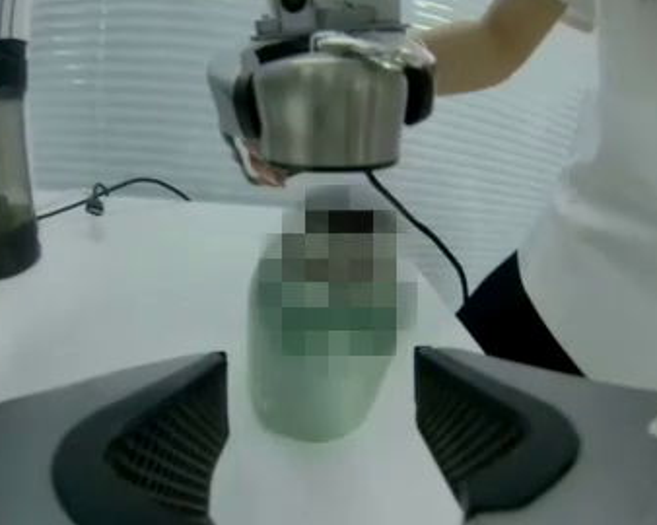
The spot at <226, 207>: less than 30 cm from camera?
no
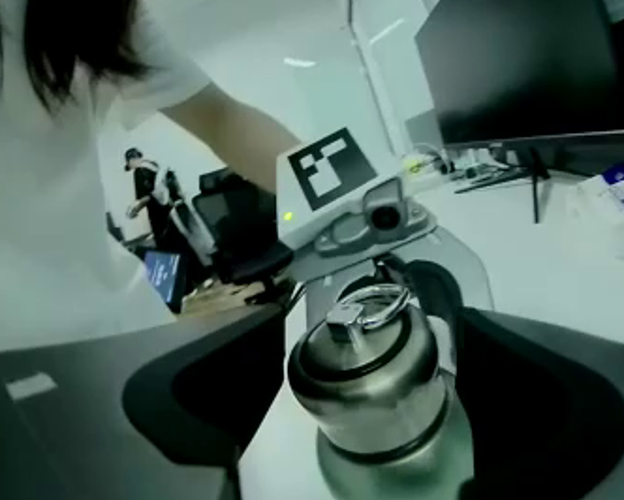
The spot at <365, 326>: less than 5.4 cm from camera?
no
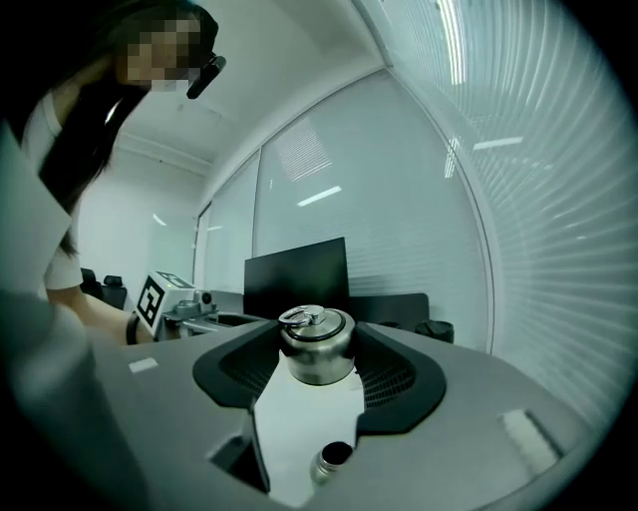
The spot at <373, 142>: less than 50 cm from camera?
no
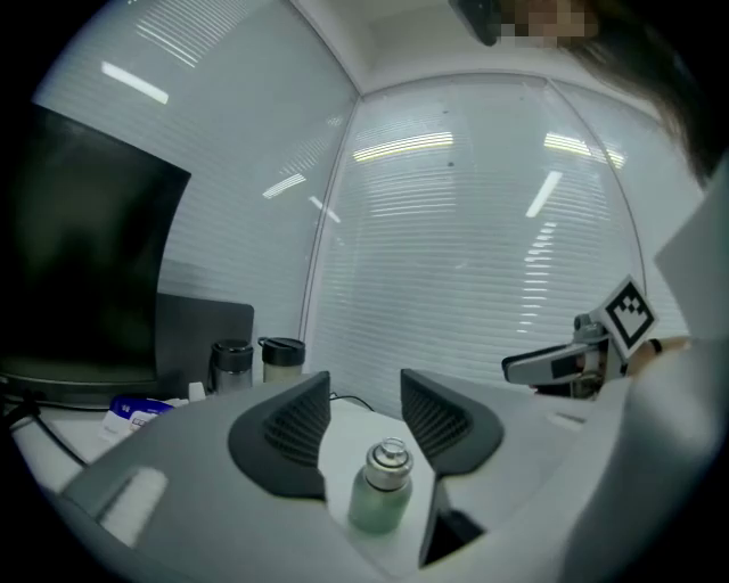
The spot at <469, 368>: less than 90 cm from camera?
yes
